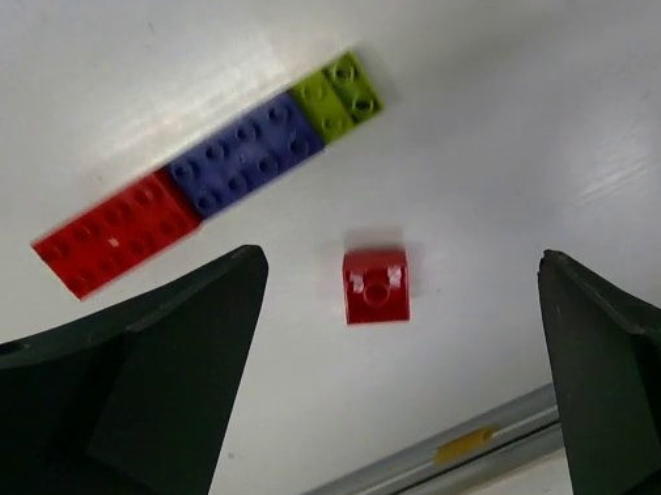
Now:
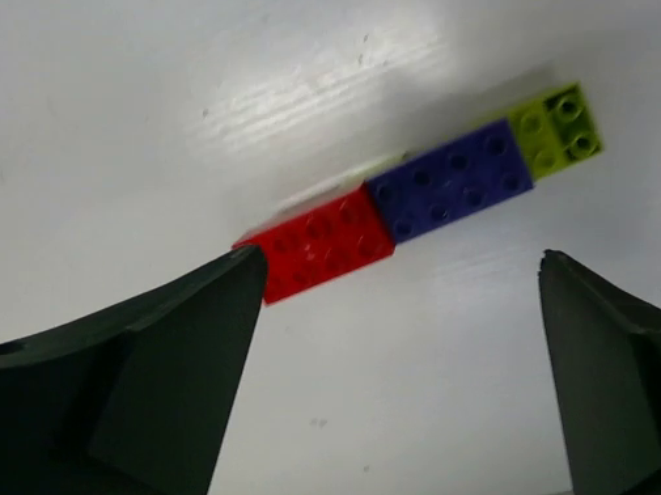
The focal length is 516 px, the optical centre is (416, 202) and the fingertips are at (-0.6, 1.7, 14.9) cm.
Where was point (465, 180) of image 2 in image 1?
[255, 149]
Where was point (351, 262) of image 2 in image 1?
[156, 242]
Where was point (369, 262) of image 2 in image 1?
[175, 239]
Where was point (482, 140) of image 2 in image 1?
[265, 111]
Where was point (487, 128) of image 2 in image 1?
[272, 101]
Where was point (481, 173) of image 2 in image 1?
[269, 141]
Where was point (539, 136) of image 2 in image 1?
[322, 103]
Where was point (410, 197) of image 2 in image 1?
[206, 171]
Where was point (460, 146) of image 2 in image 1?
[247, 119]
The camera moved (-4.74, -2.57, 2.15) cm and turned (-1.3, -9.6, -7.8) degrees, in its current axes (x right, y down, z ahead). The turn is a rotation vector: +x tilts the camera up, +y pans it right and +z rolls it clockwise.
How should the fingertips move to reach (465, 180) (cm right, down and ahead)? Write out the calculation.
In image 1: (255, 149)
Lens distortion: small
Without the rotation = (255, 149) rotated by (1.3, 9.6, 7.8) degrees = (354, 124)
Disparity in x = 354 - 465 = -111 px
Pixels from centre = 354 - 416 = -62 px
Depth = (focal length * move right - pixels from centre * move ahead) / disparity = (516 * (-4.74) - (-62) * 2.15) / (-111) = (-2445.84 - (-133.3)) / (-111) = -2312.54 / (-111) = 20.8 cm
Right of the camera = (x - centre x) * depth / focal length = (465 - 416) * 20.8 / 516 = 2.0 cm
Down from the camera = (y - centre y) * depth / focal length = (180 - 202) * 20.8 / 516 = -0.9 cm
Offset = (right, down, depth) - fingertips = (2.0, -0.9, 20.8) - (-0.6, 1.7, 14.9) = (2.6, -2.6, 5.9) cm
If I closed now, would that point be between the fingertips? no
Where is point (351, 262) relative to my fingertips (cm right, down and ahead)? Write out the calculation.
In image 1: (156, 242)
Lens distortion: small
Without the rotation = (156, 242) rotated by (1.3, 9.6, 7.8) degrees = (255, 200)
Disparity in x = 255 - 351 = -96 px
Pixels from centre = 255 - 416 = -161 px
Depth = (focal length * move right - pixels from centre * move ahead) / disparity = (516 * (-4.74) - (-161) * 2.15) / (-96) = (-2445.84 - (-346.15)) / (-96) = -2099.69 / (-96) = 21.9 cm
Right of the camera = (x - centre x) * depth / focal length = (351 - 416) * 21.9 / 516 = -2.8 cm
Down from the camera = (y - centre y) * depth / focal length = (262 - 202) * 21.9 / 516 = 2.5 cm
Offset = (right, down, depth) - fingertips = (-2.8, 2.5, 21.9) - (-0.6, 1.7, 14.9) = (-2.2, 0.8, 7.0) cm
If I closed now, would that point be between the fingertips? no
